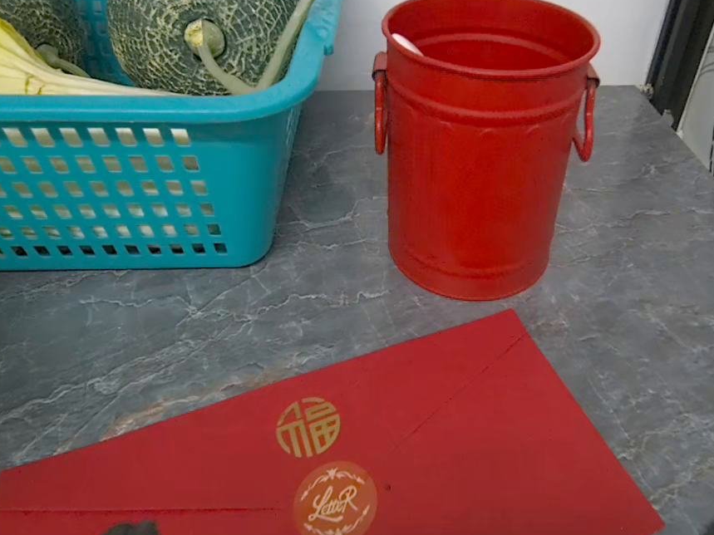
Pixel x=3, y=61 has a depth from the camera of 27.9 cm.
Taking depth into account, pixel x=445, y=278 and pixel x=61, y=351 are 18.0 cm apart.
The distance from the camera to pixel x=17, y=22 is 34.2 cm.
